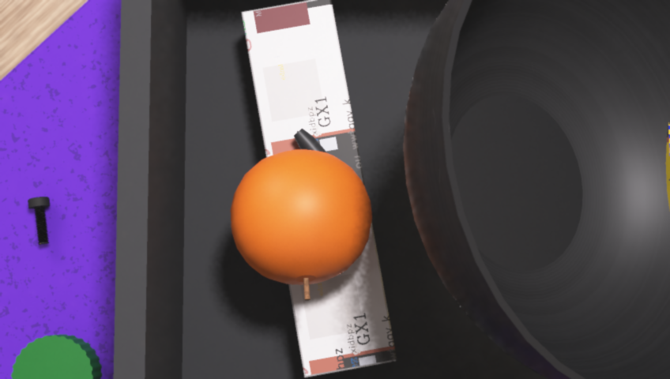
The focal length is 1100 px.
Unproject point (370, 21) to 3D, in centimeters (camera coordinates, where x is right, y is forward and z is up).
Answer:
(2.0, 60.6, 9.2)

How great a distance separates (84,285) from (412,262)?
0.580 ft

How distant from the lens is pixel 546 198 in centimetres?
49.7

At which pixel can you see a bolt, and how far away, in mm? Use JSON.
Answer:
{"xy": [40, 217], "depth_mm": 588}

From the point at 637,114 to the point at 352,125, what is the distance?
139 mm

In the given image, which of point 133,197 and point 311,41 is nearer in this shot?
point 133,197

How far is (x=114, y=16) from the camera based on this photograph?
60.9 centimetres

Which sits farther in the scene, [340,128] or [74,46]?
[74,46]

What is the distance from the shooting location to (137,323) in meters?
0.471

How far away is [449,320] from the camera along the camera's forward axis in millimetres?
587

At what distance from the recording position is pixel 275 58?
56.3 cm

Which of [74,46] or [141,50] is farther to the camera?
[74,46]

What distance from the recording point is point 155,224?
496mm

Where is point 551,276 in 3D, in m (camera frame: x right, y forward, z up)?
(0.096, 0.489, -0.039)

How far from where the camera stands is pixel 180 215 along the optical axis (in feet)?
1.899

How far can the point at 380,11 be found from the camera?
606 mm

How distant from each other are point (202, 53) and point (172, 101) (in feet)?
0.202

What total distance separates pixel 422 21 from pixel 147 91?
7.32 inches
